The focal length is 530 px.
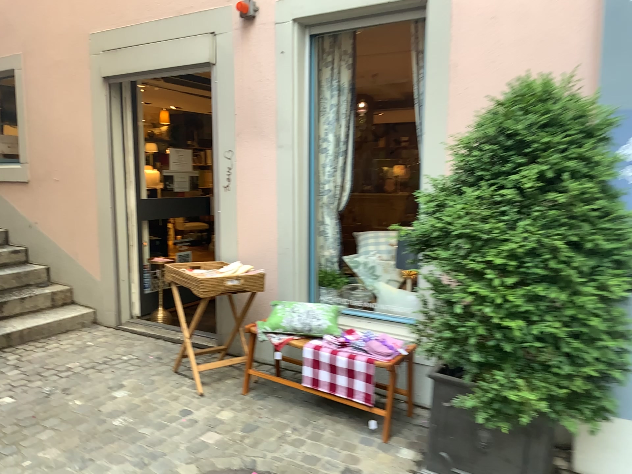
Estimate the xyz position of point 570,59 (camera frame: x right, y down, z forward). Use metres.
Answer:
(1.31, -0.90, 2.66)

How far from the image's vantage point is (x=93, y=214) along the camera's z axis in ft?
15.7

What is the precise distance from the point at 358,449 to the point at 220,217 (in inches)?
81.2

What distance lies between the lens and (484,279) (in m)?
1.97

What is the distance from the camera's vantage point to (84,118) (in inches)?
190

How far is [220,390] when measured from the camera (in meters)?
3.39

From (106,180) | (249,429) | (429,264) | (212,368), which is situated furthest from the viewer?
(106,180)

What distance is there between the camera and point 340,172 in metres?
3.83

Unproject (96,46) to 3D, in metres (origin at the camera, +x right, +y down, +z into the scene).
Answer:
(-1.83, -1.63, 4.51)

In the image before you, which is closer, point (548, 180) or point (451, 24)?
point (548, 180)

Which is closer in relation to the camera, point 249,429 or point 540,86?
point 540,86

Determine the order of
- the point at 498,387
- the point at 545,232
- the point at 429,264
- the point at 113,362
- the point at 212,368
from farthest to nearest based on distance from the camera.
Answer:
the point at 113,362, the point at 212,368, the point at 429,264, the point at 498,387, the point at 545,232

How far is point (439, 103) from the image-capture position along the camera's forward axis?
10.1 feet

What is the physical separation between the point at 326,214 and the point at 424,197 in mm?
1475

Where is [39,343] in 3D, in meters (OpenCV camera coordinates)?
(-2.20, 0.86, 4.27)

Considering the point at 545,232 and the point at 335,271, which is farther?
the point at 335,271

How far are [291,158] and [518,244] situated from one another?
6.60ft

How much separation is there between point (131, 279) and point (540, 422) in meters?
3.71

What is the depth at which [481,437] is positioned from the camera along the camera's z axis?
235cm

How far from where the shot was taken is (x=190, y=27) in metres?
3.98

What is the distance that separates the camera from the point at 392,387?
9.89 ft

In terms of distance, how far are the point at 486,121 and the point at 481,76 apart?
804 millimetres

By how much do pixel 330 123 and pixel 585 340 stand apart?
2.34 meters
